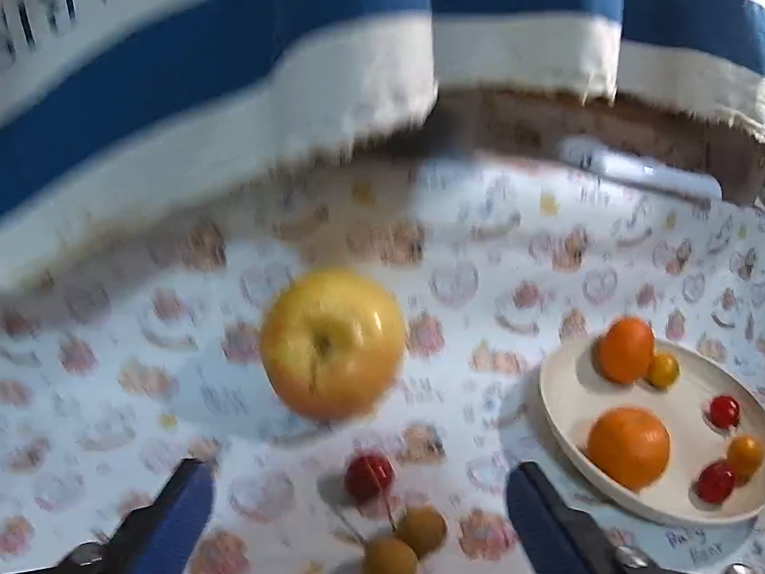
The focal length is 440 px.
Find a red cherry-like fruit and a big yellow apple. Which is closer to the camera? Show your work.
Red cherry-like fruit: pixel (367, 474), depth ≈ 21.4 cm
Big yellow apple: pixel (332, 339), depth ≈ 24.4 cm
Comparison: 21.4 < 24.4
Closer to the camera: red cherry-like fruit
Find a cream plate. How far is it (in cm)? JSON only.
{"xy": [572, 390], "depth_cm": 28.4}
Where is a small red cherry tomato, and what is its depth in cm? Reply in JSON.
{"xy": [722, 410], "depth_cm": 23.5}
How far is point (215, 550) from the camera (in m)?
0.191
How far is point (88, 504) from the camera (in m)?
0.207
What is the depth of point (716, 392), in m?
0.262
